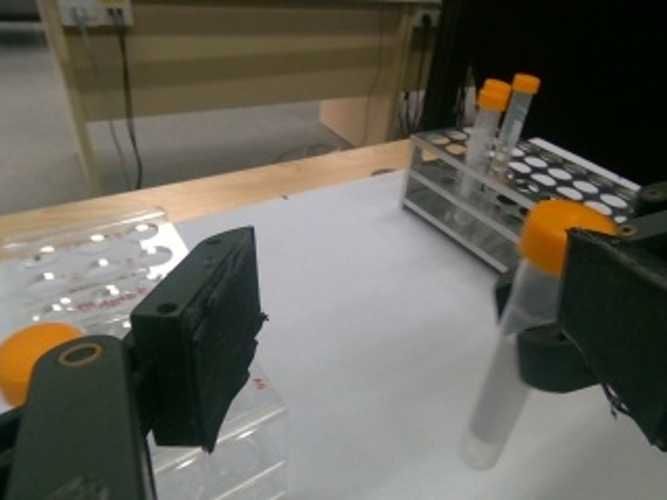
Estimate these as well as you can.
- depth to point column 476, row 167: 35.1 cm
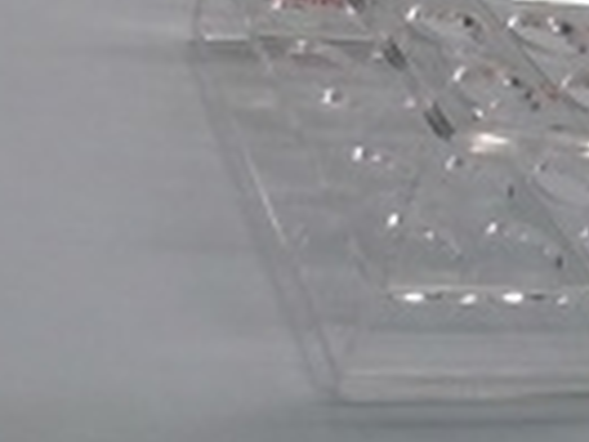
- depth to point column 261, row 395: 21.6 cm
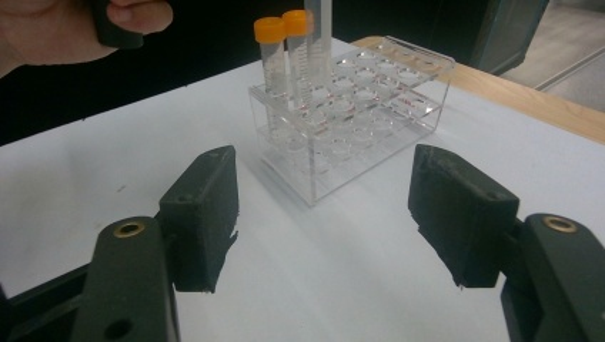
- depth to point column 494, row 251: 7.5 cm
